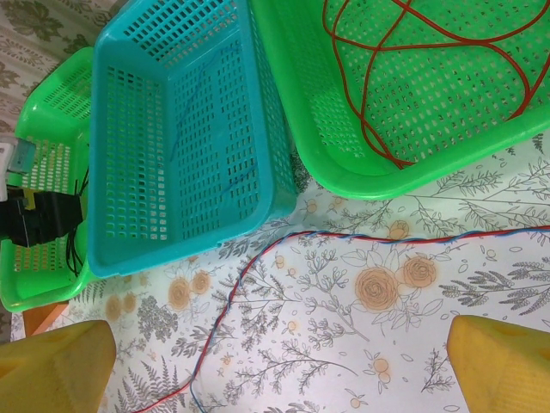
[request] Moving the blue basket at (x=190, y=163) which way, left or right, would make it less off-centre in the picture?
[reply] right
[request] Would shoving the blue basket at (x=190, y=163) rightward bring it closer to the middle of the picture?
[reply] yes
